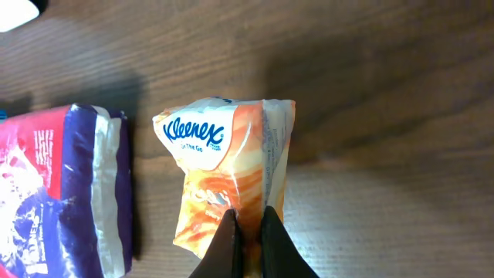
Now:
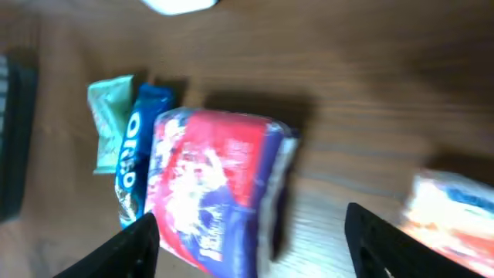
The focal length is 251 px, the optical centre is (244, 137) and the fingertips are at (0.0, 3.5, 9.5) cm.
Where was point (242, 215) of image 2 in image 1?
[58, 210]
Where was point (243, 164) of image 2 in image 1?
[50, 152]
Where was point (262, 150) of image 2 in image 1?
[64, 132]
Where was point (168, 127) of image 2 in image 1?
out of view
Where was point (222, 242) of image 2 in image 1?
[44, 249]
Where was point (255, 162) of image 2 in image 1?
[60, 146]
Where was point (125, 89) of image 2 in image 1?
out of view
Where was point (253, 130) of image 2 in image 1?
[57, 114]
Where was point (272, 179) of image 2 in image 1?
[91, 163]
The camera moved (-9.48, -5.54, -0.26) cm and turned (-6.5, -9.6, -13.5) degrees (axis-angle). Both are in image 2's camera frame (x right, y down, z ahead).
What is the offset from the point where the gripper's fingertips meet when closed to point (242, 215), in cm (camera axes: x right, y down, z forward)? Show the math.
In image 1: (58, 210)
Lens distortion: small
Without the rotation = (58, 210) rotated by (6.5, 9.6, 13.5) degrees = (111, 139)
Disparity in x = 111 − 242 = -131 px
Pixels from centre = 111 − 244 = -133 px
Depth = (focal length × move right − pixels from centre × move ahead) / disparity = (251 × (-9.48) − (-133) × (-0.26)) / (-131) = (-2379.48 − 34.58) / (-131) = -2414.06 / (-131) = 18.4 cm
Right of the camera = (x − centre x) × depth / focal length = (242 − 244) × 18.4 / 251 = -0.1 cm
Down from the camera = (y − centre y) × depth / focal length = (215 − 137) × 18.4 / 251 = 5.7 cm
From the fingertips = (right, down, depth) − fingertips = (-0.1, 5.7, 18.4) − (0.0, 3.5, 9.5) = (-0.1, 2.2, 8.9) cm
Between the fingers? no
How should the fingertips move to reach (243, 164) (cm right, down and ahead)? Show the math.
In image 1: (50, 152)
Lens distortion: small
Without the rotation = (50, 152) rotated by (6.5, 9.6, 13.5) degrees = (113, 87)
Disparity in x = 113 − 243 = -130 px
Pixels from centre = 113 − 244 = -131 px
Depth = (focal length × move right − pixels from centre × move ahead) / disparity = (251 × (-9.48) − (-131) × (-0.26)) / (-130) = (-2379.48 − 34.06) / (-130) = -2413.54 / (-130) = 18.6 cm
Right of the camera = (x − centre x) × depth / focal length = (243 − 244) × 18.6 / 251 = -0.1 cm
Down from the camera = (y − centre y) × depth / focal length = (164 − 137) × 18.6 / 251 = 2.0 cm
From the fingertips = (right, down, depth) − fingertips = (-0.1, 2.0, 18.6) − (0.0, 3.5, 9.5) = (-0.1, -1.5, 9.1) cm
Between the fingers? no
